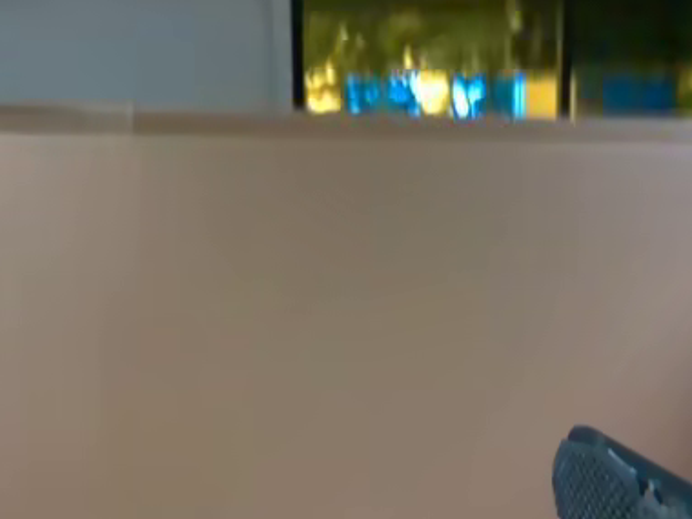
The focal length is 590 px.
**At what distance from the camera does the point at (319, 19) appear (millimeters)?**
2003

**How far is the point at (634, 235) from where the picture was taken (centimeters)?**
88.9

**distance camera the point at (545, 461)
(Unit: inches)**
35.4

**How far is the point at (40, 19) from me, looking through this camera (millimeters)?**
1866

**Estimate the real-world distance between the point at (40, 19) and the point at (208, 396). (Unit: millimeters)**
1724

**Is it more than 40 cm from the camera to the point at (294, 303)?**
yes

